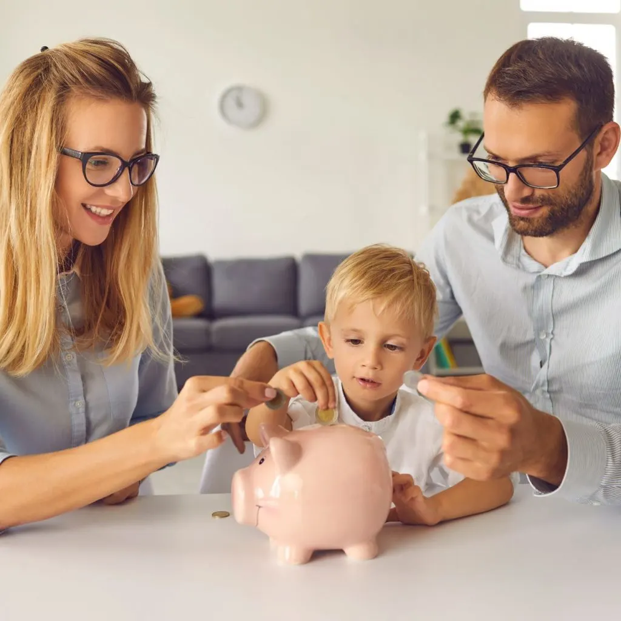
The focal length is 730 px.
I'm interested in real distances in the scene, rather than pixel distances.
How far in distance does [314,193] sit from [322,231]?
1.10 ft

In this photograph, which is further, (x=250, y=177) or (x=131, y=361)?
(x=250, y=177)

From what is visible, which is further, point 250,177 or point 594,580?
point 250,177

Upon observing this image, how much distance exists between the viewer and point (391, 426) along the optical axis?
4.32 feet

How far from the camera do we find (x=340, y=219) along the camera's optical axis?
6.19 metres

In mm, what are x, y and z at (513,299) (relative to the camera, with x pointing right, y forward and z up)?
(469, 1681, 26)

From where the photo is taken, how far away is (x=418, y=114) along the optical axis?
6215 millimetres

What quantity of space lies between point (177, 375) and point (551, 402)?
3.50m

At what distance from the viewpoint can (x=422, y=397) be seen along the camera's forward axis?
1.39 m

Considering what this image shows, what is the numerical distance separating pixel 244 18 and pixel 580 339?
5154 millimetres

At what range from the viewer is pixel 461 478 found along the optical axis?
1.24 metres

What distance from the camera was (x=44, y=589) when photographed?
0.86m

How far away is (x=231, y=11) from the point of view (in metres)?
5.95

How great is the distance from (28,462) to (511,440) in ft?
2.18

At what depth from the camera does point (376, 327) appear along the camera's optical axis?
1.22 metres

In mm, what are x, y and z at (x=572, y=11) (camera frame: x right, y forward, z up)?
(2267, 6277, 2586)

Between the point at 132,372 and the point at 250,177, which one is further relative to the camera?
the point at 250,177

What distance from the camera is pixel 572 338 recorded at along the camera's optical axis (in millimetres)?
1601

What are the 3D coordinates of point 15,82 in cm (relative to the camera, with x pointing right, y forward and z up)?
(-49, 121, 38)

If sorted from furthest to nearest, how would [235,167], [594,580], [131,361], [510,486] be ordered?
[235,167] > [131,361] > [510,486] > [594,580]

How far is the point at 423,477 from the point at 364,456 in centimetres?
39

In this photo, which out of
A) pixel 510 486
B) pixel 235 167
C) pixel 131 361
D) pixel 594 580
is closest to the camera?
pixel 594 580

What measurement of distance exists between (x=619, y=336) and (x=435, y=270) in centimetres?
48
